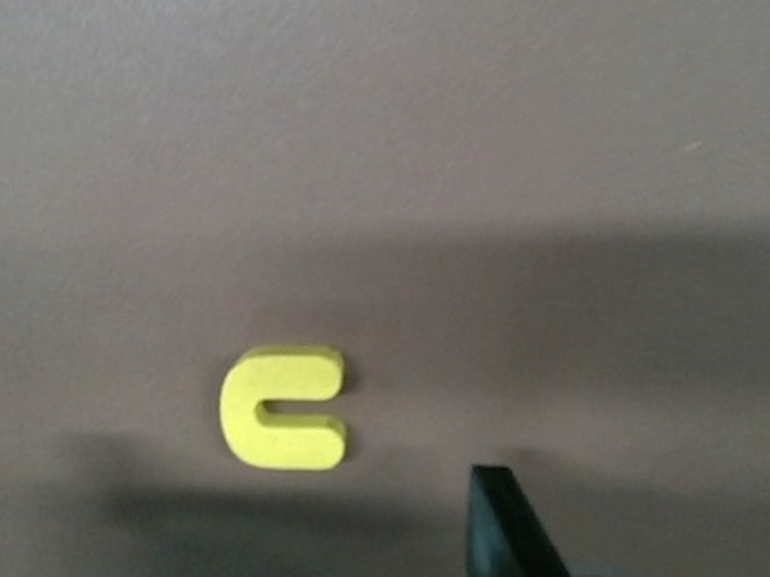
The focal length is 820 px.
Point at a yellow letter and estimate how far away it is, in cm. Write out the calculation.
Location: (265, 437)
Endpoints: (283, 347), (283, 468)
Apparent span = 468 - 347 = 121 px
Real span ≈ 2.5 cm
Distance = focal length * real span / apparent span = 820 * 2.5 / 121 = 16.9 cm
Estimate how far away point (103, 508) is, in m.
0.177
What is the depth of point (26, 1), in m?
0.170
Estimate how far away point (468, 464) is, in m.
0.163
